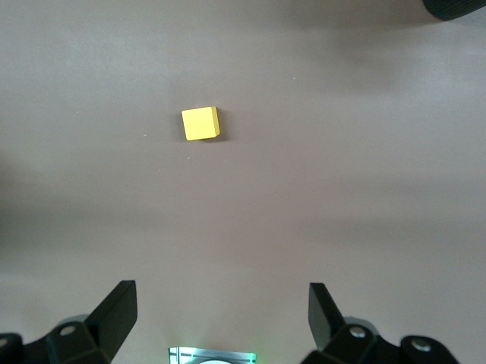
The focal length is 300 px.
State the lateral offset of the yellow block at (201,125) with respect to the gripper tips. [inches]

Left by 2.2 in

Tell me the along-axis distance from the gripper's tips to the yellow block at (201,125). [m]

0.328 m

